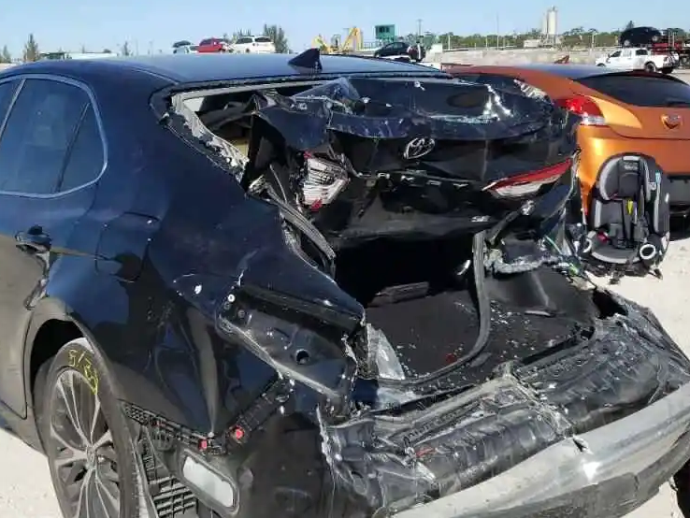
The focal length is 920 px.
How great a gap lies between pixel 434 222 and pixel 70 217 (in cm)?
122

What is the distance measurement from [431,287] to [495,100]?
1.05m

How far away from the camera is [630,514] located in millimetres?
3573

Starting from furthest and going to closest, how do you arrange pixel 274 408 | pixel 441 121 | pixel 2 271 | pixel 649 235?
pixel 649 235, pixel 2 271, pixel 441 121, pixel 274 408

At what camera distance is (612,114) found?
7839mm

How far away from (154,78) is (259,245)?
3.51 feet

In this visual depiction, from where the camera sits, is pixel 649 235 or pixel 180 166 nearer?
pixel 180 166

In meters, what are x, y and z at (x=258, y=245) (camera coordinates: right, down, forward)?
(-0.24, -0.04, 2.54)

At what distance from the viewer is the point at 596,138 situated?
25.4ft

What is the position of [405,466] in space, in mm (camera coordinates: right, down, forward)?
(162, 560, 2483)

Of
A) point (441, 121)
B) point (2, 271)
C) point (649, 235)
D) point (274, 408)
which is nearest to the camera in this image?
point (274, 408)

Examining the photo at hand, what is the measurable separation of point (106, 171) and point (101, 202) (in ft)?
0.43

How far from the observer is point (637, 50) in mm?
40369

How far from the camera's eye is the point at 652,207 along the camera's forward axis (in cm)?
656

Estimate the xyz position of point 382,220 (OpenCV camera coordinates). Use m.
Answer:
(0.12, -0.12, 2.94)

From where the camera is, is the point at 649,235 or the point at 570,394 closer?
the point at 570,394

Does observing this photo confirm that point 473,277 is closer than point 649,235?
Yes

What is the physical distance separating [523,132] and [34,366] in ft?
6.30

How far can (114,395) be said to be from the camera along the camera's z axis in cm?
278

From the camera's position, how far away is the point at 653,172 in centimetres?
663

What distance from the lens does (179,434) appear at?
2.53 metres

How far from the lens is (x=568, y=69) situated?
871cm

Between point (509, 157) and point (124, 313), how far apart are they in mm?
1278
